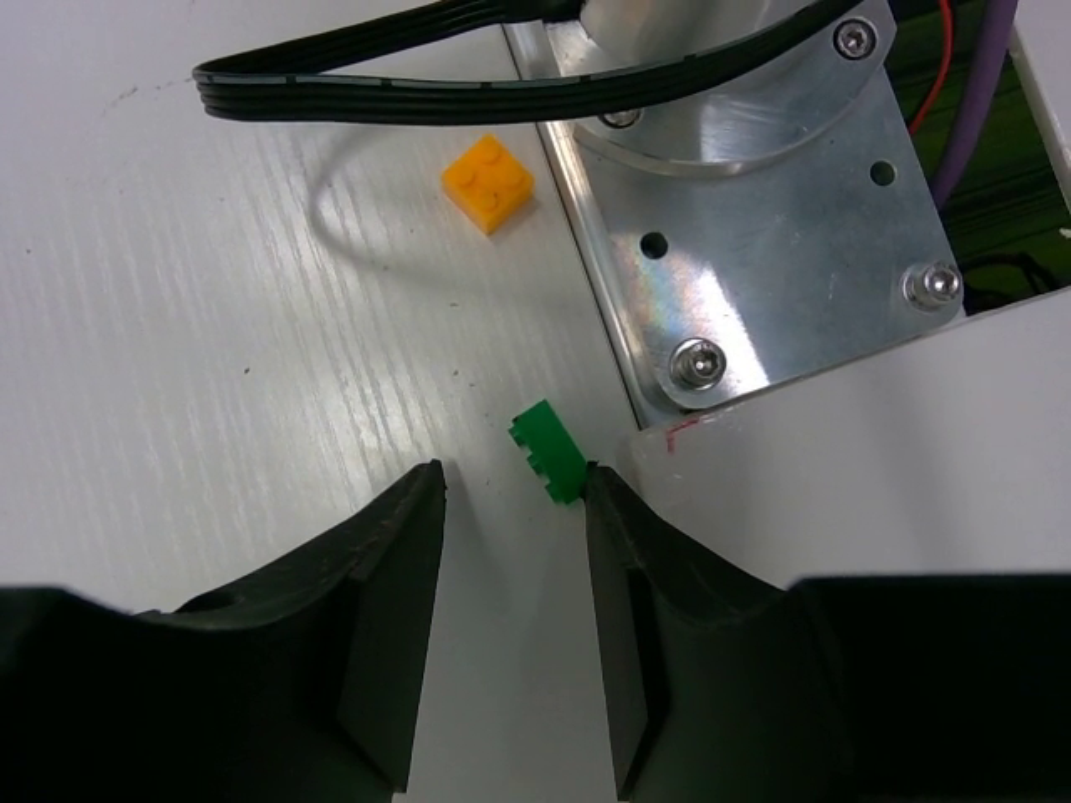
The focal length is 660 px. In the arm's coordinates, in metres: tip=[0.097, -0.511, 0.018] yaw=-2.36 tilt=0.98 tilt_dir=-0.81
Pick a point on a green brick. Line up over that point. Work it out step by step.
Green brick: at (549, 449)
Going straight down, the gripper lands at: (512, 483)
Error right in the picture ≈ 0.008 m
Error up in the picture ≈ 0.009 m
Picture right, in the arm's axes = (cos(yaw), sin(yaw)) = (cos(-2.36), sin(-2.36)) = (-0.710, -0.704)
Picture up, in the arm's axes = (-sin(yaw), cos(yaw)) = (0.704, -0.710)
Move = error right × picture right + error up × picture up = 0.008 × (-0.710, -0.704) + 0.009 × (0.704, -0.710) = (0.001, -0.012) m
Target = tip + move = (0.097, -0.511) + (0.001, -0.012) = (0.098, -0.523) m
Length of the move = √(0.001² + (-0.012)²) = 0.012 m
Lined up already (within 0.02 m)? 0.012 < 0.02, so yes
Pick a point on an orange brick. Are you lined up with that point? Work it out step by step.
Orange brick: at (487, 181)
Going straight down, the gripper lands at: (512, 483)
Error right in the picture ≈ -0.005 m
Error up in the picture ≈ 0.071 m
Picture right, in the arm's axes = (cos(yaw), sin(yaw)) = (cos(-2.36), sin(-2.36)) = (-0.710, -0.704)
Picture up, in the arm's axes = (-sin(yaw), cos(yaw)) = (0.704, -0.710)
Move = error right × picture right + error up × picture up = -0.005 × (-0.710, -0.704) + 0.071 × (0.704, -0.710) = (0.054, -0.047) m
Target = tip + move = (0.097, -0.511) + (0.054, -0.047) = (0.151, -0.558) m
Length of the move = √(0.054² + (-0.047)²) = 0.072 m
Lined up (within 0.02 m)? 0.072 ≥ 0.02, so no
